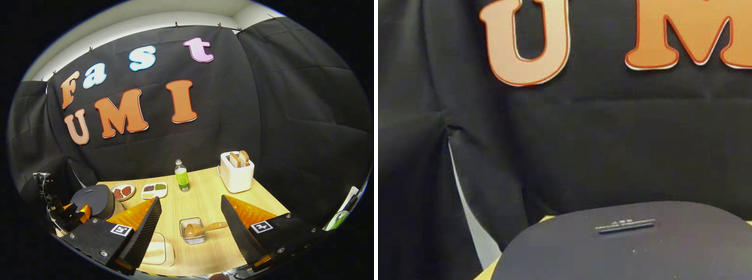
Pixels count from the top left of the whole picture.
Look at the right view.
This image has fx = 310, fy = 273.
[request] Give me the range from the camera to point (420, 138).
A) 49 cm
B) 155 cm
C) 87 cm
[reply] C
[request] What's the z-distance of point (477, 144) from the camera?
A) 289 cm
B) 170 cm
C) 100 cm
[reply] C
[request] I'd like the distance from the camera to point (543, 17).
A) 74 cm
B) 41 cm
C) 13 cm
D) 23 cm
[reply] A
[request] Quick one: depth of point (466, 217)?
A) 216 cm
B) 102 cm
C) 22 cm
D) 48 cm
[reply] B
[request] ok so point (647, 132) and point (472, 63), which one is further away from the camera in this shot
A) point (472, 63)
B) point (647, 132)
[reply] A
